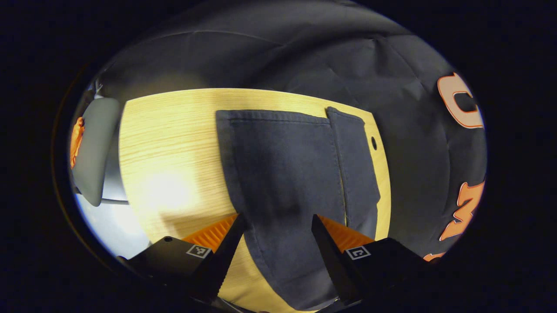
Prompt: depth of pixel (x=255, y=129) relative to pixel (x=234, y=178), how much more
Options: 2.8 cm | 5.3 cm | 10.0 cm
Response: 2.8 cm

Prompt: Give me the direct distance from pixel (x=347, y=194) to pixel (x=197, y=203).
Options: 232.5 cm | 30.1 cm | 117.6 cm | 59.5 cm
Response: 30.1 cm

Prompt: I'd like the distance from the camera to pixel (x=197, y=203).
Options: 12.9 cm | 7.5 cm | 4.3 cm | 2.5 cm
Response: 12.9 cm

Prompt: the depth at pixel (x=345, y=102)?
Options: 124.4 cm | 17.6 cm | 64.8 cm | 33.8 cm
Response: 64.8 cm

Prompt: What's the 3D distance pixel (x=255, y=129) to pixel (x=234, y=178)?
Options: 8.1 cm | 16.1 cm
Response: 8.1 cm

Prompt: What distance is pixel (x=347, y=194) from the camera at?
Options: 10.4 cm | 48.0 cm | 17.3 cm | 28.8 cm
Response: 28.8 cm

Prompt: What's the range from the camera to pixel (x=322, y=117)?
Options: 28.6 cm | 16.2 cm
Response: 28.6 cm

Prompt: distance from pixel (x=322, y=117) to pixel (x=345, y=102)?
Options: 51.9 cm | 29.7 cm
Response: 51.9 cm

